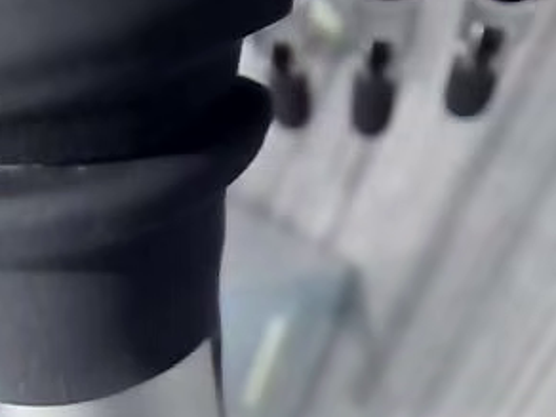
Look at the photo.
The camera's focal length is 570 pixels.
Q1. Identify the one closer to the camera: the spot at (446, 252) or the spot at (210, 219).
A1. the spot at (210, 219)

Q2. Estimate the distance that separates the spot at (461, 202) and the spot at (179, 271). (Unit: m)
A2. 0.583 metres

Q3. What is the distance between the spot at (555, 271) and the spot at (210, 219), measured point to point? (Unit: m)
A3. 0.580 metres

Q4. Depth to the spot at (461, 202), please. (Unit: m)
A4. 0.611 metres

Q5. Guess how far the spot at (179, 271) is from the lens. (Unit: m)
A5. 0.068 metres

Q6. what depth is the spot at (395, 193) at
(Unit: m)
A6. 0.650 metres

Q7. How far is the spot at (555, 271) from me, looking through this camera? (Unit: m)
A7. 0.564 metres

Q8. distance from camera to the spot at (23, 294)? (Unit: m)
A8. 0.064 metres

